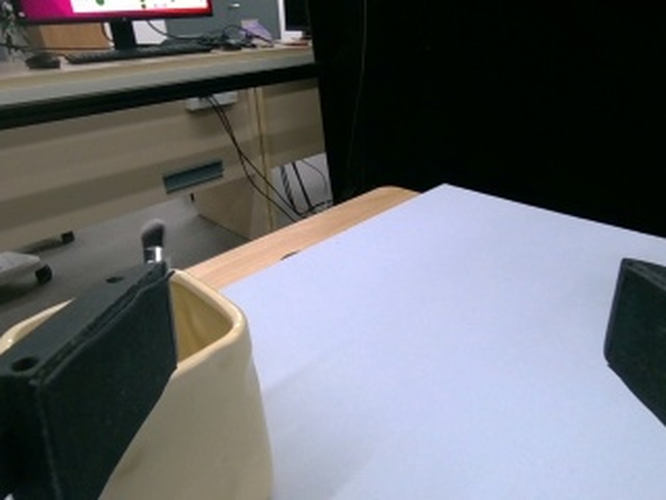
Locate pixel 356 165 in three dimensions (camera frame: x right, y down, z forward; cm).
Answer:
(8.1, -28.5, 152.2)

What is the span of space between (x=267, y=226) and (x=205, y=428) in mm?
1661

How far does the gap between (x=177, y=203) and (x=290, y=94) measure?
0.983 m

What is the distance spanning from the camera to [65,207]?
127.9 centimetres

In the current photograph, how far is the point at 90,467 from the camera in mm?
65

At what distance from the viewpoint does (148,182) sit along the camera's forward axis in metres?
1.417

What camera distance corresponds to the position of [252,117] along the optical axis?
1.577 metres

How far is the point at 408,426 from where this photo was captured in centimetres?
26.7

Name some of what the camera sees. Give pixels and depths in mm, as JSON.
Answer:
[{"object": "cup", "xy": [205, 417], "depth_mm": 174}]

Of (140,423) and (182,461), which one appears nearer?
(140,423)

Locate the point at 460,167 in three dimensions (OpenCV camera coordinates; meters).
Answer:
(0.437, -0.281, 1.530)

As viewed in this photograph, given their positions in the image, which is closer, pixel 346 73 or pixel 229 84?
pixel 229 84

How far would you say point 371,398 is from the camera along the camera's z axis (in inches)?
11.33

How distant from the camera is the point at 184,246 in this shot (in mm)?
1906

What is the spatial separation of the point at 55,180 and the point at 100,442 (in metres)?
1.389

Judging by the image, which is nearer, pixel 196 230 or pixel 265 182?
pixel 265 182

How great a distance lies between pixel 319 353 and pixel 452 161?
52.83 inches

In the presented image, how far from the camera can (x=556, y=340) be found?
328 mm
